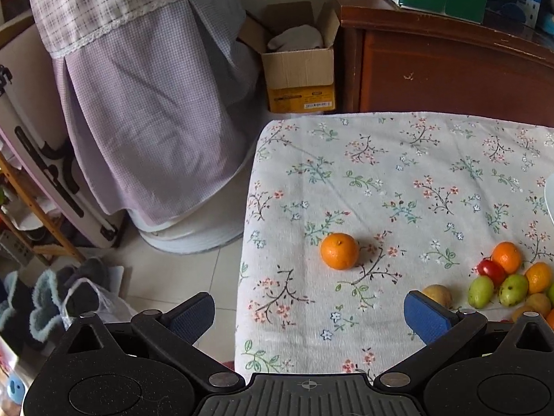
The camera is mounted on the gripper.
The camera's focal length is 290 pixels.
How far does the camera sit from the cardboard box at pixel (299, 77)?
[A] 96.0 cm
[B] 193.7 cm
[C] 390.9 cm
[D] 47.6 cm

[D]

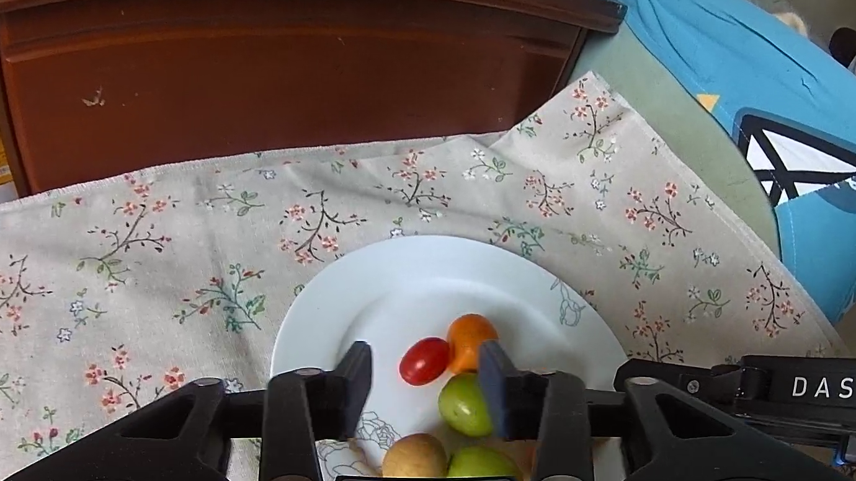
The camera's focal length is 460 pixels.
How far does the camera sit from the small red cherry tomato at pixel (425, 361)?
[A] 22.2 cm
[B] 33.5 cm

[A]

